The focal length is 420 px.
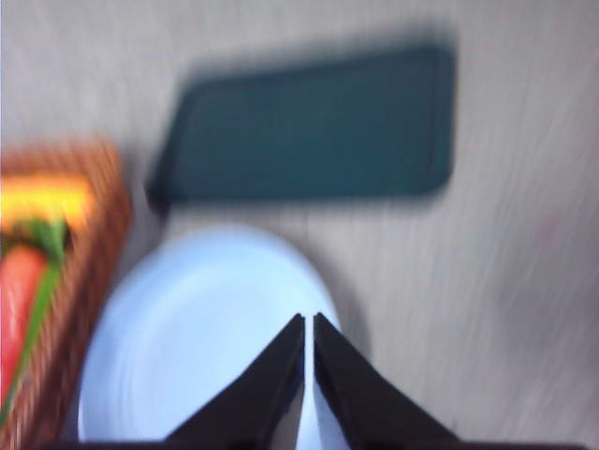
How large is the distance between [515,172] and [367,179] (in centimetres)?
9.6

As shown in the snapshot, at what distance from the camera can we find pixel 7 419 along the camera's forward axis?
0.271 meters

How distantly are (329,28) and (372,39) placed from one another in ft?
0.157

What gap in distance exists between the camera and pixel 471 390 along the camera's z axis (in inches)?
9.24

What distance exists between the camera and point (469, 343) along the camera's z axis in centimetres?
24.5

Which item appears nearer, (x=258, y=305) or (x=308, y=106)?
(x=258, y=305)

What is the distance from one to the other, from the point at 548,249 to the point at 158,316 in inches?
10.81

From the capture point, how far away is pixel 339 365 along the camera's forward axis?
0.297 ft

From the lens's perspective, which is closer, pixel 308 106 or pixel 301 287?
pixel 301 287

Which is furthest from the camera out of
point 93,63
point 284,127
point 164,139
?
point 93,63

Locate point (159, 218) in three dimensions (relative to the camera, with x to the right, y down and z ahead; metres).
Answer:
(-0.131, -0.005, 0.376)

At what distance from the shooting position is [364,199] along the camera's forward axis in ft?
0.989

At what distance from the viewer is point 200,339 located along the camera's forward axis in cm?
31.1

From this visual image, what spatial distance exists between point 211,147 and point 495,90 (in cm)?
23.4

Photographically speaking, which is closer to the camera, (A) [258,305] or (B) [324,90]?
(A) [258,305]

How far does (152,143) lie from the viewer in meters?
0.418

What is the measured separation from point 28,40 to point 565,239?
730 mm

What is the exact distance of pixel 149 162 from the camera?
40.9 centimetres

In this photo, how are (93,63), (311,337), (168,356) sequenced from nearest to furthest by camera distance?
(311,337) → (168,356) → (93,63)

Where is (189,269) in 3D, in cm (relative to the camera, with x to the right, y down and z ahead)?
(-9.2, 3.6, 33.1)

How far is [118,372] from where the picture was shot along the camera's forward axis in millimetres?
312

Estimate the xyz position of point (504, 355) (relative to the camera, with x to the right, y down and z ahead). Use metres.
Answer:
(0.109, 0.073, 0.236)

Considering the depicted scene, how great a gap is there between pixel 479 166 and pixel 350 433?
254 millimetres
